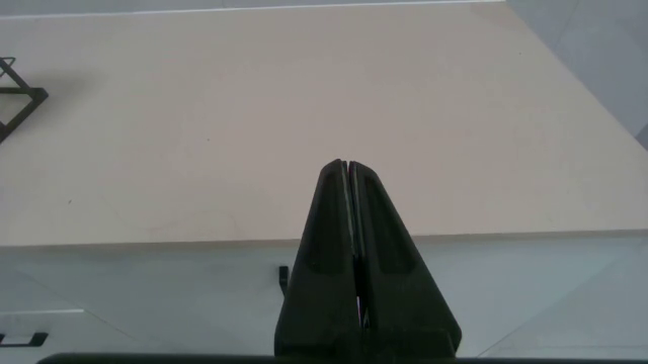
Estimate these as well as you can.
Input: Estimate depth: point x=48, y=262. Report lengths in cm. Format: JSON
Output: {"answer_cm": 38.6}
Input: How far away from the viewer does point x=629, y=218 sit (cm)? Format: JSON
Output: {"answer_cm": 35.2}
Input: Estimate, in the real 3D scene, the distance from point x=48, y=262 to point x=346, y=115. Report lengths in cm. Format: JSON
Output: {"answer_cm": 41.6}
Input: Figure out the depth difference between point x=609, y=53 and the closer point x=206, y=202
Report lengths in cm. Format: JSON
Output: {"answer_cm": 42.3}
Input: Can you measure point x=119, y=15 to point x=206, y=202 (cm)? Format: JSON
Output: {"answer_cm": 60.2}
